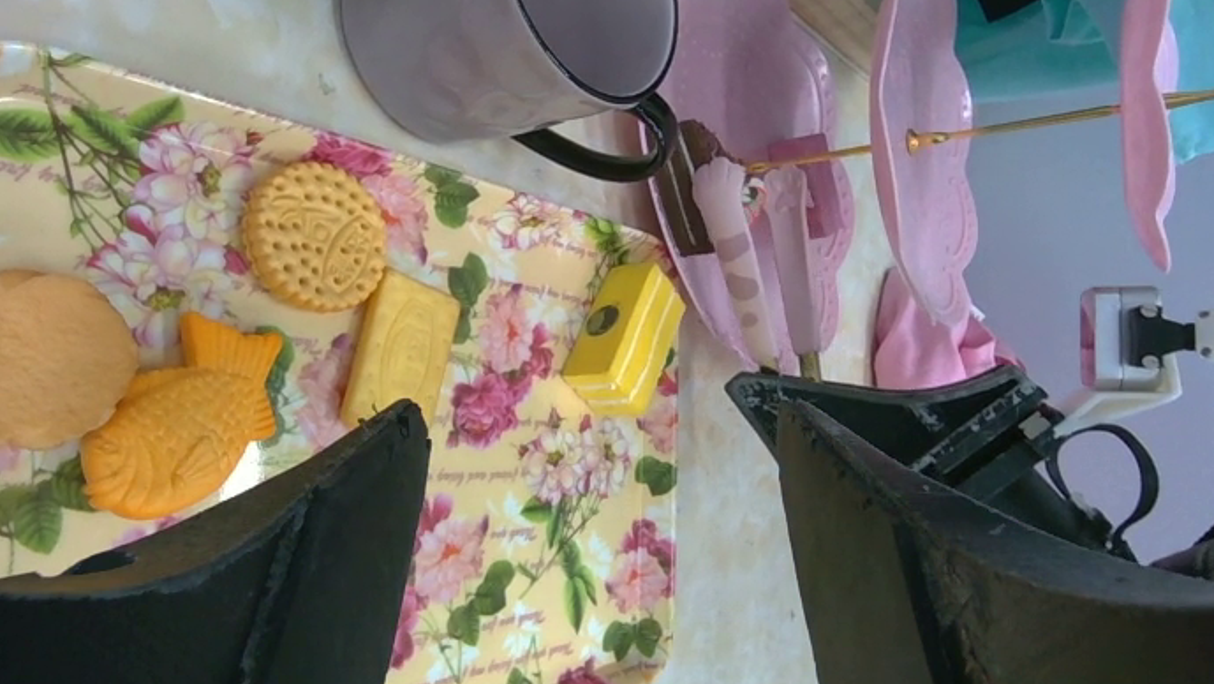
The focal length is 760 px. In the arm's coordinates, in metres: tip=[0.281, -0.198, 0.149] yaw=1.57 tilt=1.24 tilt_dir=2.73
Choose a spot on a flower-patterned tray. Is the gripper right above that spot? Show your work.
Flower-patterned tray: at (76, 168)
Spot straight below the gripper: (277, 433)
Offset right in the image ≈ -0.062 m
Offset up in the image ≈ 0.067 m
Image right, in the arm's axes = (cos(yaw), sin(yaw)) = (cos(1.57), sin(1.57)) = (0.001, 1.000)
Image up, in the arm's axes = (-sin(yaw), cos(yaw)) = (-1.000, 0.001)
Move = offset right * image right + offset up * image up = -0.062 * (0.001, 1.000) + 0.067 * (-1.000, 0.001) = (-0.067, -0.062) m
New position = tip + move = (0.281, -0.198) + (-0.067, -0.062) = (0.214, -0.260) m
Distance to move = sqrt((-0.067)^2 + (-0.062)^2) = 0.091 m
Lined up (within 0.02 m)? 0.091 >= 0.02, so no
